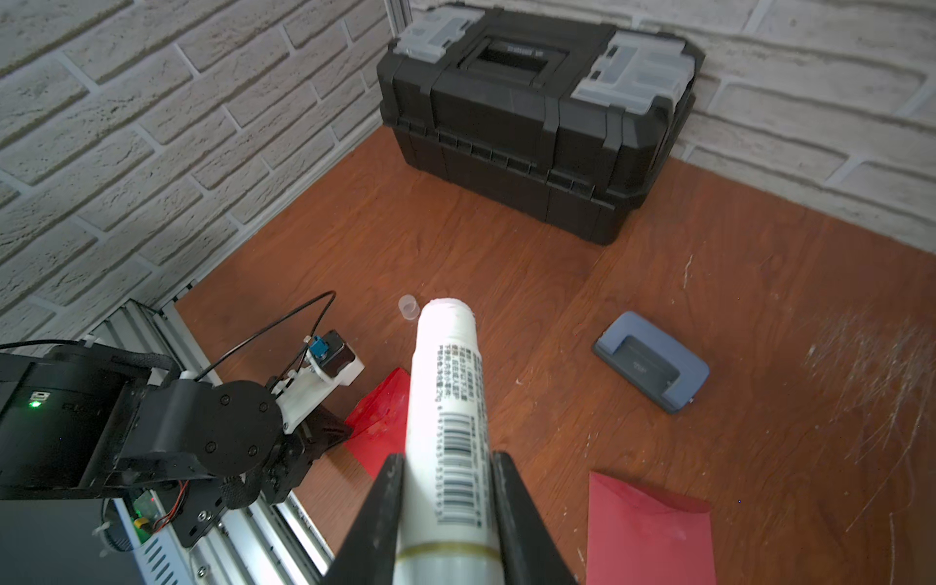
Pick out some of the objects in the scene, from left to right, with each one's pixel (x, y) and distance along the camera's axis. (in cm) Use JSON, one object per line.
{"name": "red envelope", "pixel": [378, 421], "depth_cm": 41.1}
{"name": "small clear plastic cap", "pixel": [408, 306], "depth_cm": 46.8}
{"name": "black toolbox", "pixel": [570, 126], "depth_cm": 36.9}
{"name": "red envelope", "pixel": [643, 536], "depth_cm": 32.3}
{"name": "blue gray plastic case", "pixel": [660, 366], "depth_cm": 37.2}

